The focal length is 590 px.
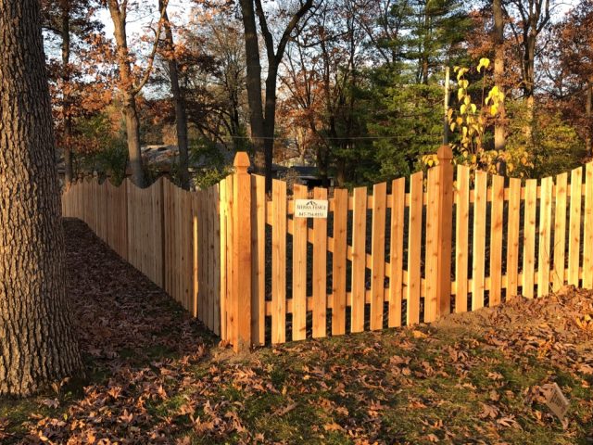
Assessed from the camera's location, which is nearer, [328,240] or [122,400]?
[122,400]

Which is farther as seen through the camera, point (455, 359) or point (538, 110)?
point (538, 110)

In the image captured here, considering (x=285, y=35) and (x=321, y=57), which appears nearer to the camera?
(x=285, y=35)

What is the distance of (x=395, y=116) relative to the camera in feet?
124

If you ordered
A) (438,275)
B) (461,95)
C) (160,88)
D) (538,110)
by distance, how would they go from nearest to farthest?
1. (438,275)
2. (461,95)
3. (538,110)
4. (160,88)

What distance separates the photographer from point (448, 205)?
6.23 m

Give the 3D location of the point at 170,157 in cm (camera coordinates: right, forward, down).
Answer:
(-907, 4187, -468)

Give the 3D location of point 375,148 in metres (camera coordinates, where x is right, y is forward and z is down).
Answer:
(5.10, 38.25, -4.76)

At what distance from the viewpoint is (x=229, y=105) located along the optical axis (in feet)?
139

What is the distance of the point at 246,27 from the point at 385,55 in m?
20.2

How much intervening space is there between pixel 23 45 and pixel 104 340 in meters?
2.80

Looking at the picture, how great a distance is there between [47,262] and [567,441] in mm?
3843

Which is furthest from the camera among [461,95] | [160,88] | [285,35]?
[160,88]

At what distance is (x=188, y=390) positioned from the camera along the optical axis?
14.6 ft

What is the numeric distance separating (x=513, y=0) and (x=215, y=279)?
32464mm

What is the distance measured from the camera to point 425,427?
406 cm

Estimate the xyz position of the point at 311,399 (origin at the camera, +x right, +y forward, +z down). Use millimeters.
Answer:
(113, 4402, 1317)

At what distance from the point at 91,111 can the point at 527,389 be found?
62.9ft

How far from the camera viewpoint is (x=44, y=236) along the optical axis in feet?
14.3

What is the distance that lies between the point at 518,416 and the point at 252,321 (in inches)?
91.9

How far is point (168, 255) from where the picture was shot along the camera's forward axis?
798cm

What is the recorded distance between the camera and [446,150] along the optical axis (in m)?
6.23

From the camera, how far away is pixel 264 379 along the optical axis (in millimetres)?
4650
